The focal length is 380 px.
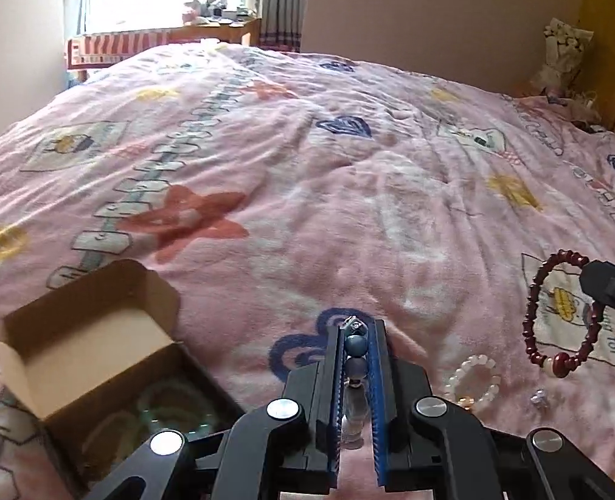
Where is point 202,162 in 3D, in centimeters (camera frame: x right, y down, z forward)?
(-17.3, -14.1, 58.3)

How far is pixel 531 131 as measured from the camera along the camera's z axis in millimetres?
984

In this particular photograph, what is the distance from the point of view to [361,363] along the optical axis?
0.111 meters

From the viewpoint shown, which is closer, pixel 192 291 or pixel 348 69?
pixel 192 291

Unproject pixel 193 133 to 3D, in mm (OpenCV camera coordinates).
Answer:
(-219, -218, 663)

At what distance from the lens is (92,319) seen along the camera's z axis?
1.060 feet

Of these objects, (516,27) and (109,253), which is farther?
(516,27)

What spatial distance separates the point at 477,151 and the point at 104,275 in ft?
2.507

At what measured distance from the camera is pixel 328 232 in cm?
48.4

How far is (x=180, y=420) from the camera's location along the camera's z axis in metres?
0.266

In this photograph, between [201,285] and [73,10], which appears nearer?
[201,285]

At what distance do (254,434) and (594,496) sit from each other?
0.221 ft

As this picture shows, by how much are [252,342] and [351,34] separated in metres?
1.852

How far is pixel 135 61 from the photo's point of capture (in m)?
1.054

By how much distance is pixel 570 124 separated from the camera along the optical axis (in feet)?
3.683

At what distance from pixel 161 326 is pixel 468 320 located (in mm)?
319

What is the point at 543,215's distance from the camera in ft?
1.966
